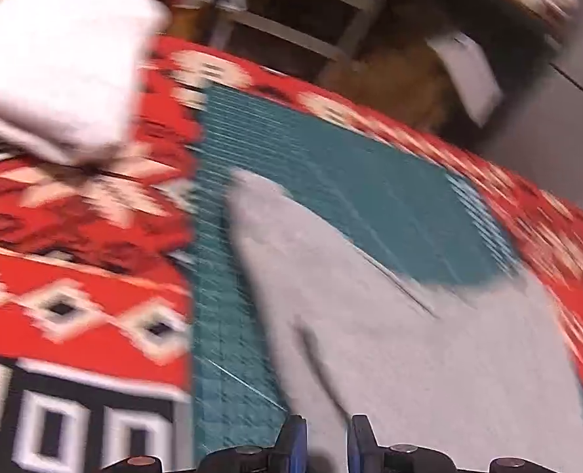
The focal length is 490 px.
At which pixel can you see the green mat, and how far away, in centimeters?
[228,317], 23.1 centimeters

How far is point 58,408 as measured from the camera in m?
0.16

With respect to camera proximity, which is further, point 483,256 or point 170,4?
point 170,4

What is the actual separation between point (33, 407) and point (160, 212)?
136mm

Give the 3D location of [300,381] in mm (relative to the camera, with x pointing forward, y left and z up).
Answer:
(203, -3, -62)

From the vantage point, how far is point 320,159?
392 mm

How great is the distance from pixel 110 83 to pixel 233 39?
1.51 m

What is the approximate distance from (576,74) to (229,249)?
150.2cm

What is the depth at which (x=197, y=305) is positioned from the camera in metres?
0.23

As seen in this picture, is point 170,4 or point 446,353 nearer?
point 446,353

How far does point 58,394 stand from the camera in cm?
16.6

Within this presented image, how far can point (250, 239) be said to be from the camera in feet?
0.83

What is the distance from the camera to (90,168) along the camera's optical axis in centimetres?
27.0

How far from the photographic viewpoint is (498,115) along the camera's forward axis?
147.4 cm

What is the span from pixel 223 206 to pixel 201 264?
0.06m

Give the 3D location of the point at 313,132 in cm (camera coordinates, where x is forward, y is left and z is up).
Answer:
(42.7, -1.9, 9.3)

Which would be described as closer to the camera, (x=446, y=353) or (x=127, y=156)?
(x=446, y=353)

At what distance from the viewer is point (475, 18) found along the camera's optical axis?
4.529 ft
